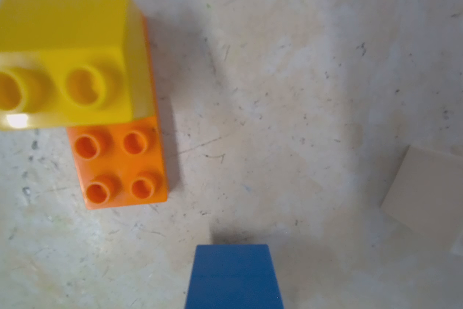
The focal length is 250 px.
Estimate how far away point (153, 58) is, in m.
0.090
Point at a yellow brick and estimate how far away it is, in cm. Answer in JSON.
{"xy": [40, 79], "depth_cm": 5.5}
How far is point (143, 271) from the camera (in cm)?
11.8
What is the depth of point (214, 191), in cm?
10.9
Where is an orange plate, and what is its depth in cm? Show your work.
Location: (119, 158)
Edge pixels: (77, 169), (164, 158)
Apparent size = √((164 − 77)² + (169 − 158)²) = 88 px
Real size ≈ 3.0 cm
Depth = focal length × real size ÷ apparent size = 250 × 3.0 ÷ 88 = 8.5 cm
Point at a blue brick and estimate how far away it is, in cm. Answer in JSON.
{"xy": [235, 292], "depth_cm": 8.3}
